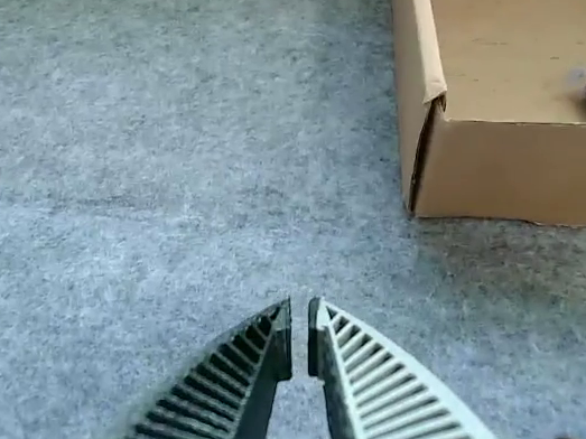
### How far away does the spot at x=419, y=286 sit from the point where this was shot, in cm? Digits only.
18.5

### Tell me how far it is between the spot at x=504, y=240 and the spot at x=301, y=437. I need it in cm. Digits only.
10.6

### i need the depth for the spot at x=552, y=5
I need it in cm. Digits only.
26.6

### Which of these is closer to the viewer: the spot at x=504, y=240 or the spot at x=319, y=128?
spot at x=504, y=240

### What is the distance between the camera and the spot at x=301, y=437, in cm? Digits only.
16.2

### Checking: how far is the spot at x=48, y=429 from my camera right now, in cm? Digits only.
17.0

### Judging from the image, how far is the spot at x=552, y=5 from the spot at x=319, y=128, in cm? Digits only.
14.8

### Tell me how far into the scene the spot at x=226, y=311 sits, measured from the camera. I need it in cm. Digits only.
18.5

